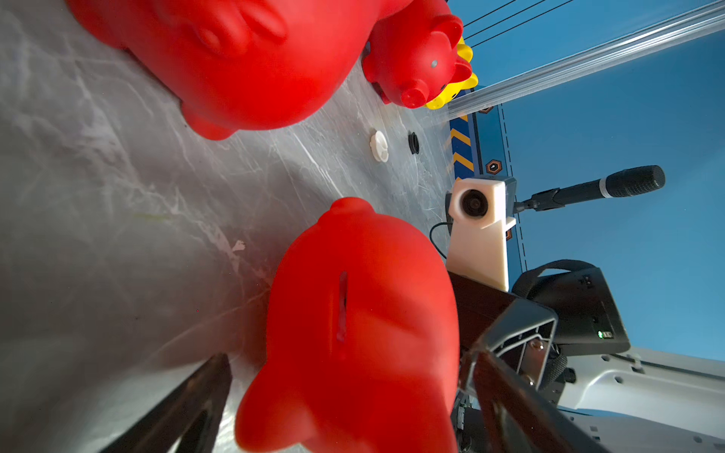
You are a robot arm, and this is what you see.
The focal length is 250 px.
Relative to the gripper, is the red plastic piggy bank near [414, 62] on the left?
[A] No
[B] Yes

[A]

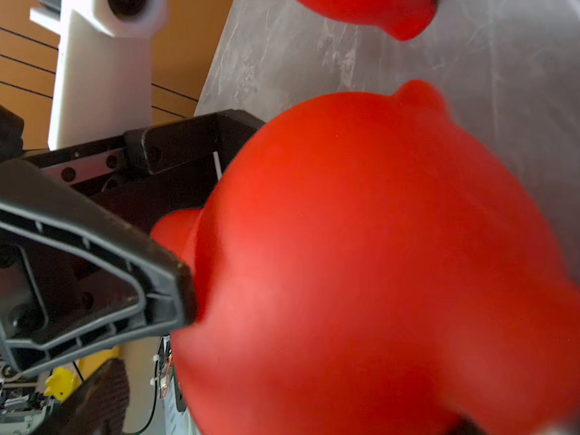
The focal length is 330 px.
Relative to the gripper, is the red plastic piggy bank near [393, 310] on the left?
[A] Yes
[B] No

[B]

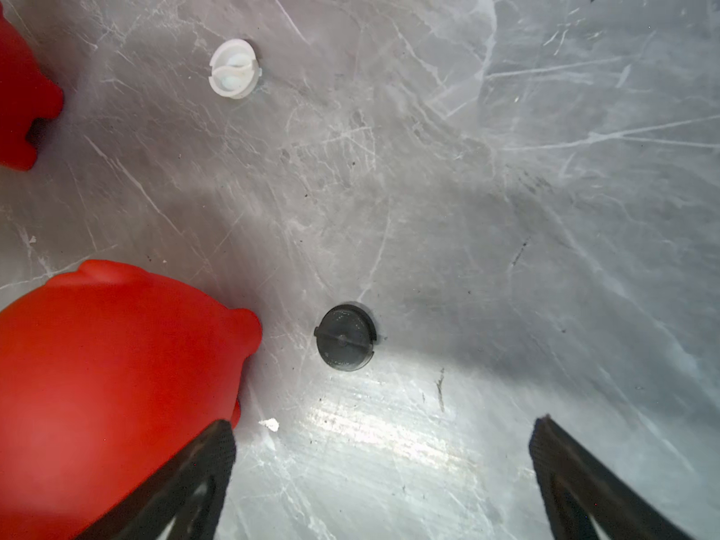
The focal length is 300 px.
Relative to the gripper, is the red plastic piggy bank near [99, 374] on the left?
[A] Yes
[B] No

[A]

